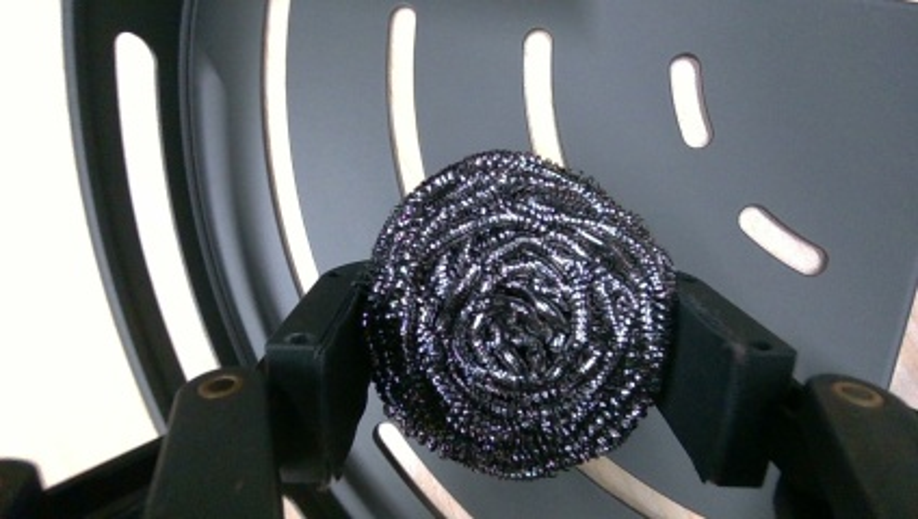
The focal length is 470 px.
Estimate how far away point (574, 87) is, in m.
0.135
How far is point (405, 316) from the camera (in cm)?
7.2
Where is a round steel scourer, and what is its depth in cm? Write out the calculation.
Location: (520, 297)
Endpoints: (373, 256), (660, 378)
Span in the image = √((660 - 373)² + (378 - 256)²) = 312 px
Physical span ≈ 4.8 cm
Distance = focal length × physical span / span in the image = 470 × 4.8 / 312 = 7.2 cm
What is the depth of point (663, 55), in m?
0.132
